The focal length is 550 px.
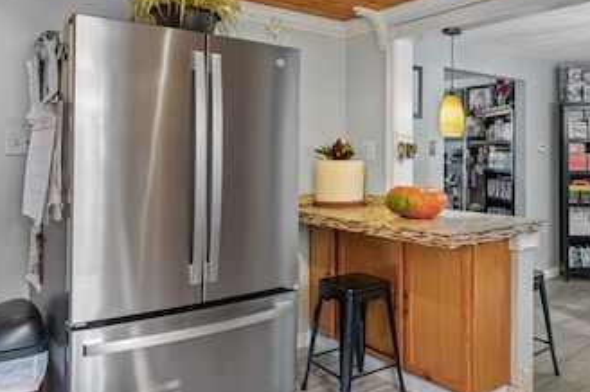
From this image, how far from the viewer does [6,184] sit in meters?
2.94

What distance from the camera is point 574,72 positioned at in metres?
5.24

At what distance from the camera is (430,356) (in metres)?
2.86

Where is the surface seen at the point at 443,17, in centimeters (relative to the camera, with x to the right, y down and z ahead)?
(90, -109, 316)

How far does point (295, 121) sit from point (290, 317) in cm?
92

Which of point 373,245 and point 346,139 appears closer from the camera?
point 373,245

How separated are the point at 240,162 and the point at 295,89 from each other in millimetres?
444

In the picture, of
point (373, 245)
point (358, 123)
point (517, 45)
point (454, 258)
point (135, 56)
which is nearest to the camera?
point (135, 56)

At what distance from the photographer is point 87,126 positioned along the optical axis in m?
2.15

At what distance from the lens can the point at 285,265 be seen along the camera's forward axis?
2.63 m

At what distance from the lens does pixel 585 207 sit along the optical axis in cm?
526

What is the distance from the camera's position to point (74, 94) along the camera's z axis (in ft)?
7.00

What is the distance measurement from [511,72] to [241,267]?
382 centimetres

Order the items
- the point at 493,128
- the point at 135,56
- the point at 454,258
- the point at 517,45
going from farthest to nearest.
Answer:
the point at 493,128 > the point at 517,45 > the point at 454,258 > the point at 135,56

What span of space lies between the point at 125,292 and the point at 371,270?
1.47 m

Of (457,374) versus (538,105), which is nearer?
(457,374)

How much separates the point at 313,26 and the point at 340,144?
89 centimetres

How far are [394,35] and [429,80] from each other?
1.26 meters

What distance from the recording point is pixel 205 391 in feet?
8.00

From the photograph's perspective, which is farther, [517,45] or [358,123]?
[517,45]

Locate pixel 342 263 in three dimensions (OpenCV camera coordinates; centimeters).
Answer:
(32, 42, 352)

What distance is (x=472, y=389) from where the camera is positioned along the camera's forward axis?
2.63 metres

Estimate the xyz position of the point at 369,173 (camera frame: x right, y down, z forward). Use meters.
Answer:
(0.53, -0.16, 3.83)
